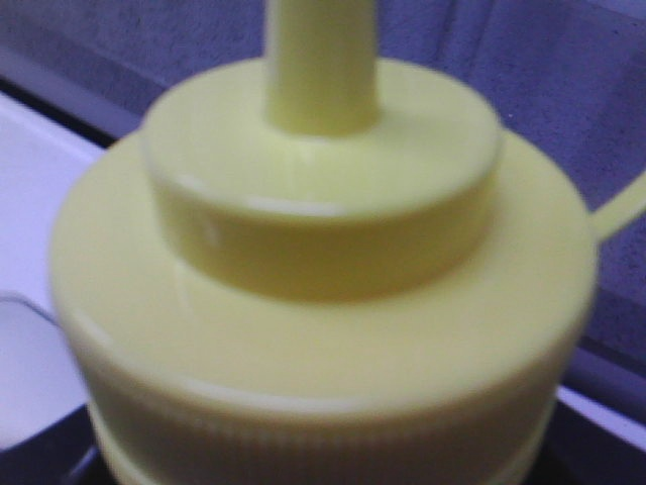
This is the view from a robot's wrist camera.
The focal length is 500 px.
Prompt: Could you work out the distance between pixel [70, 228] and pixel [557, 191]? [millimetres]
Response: Around 73 mm.

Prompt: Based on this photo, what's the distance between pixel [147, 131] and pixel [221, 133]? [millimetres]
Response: My estimate is 11 mm.

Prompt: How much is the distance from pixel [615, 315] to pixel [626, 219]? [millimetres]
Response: 207 mm

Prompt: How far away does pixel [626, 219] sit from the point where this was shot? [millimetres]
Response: Approximately 117 mm.

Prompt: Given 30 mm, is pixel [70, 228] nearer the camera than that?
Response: nope

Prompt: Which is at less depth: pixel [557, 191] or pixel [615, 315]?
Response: Looks like pixel [557, 191].

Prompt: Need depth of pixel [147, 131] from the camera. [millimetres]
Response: Roughly 69 mm from the viewpoint.

